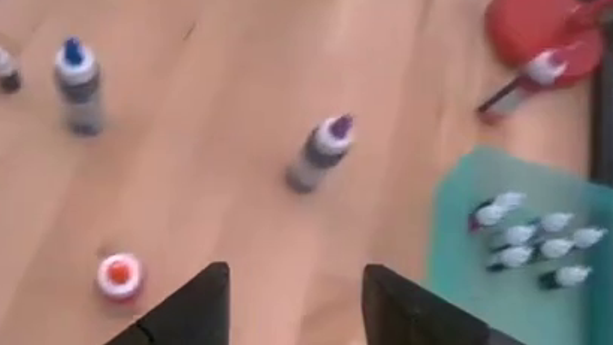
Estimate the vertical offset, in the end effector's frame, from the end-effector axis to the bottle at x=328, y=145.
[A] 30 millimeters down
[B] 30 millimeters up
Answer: [A]
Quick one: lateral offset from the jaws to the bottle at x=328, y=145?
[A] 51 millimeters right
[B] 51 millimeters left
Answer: [A]
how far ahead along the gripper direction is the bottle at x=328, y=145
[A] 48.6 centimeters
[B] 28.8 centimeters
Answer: [B]
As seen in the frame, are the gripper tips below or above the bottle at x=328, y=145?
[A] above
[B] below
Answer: [B]
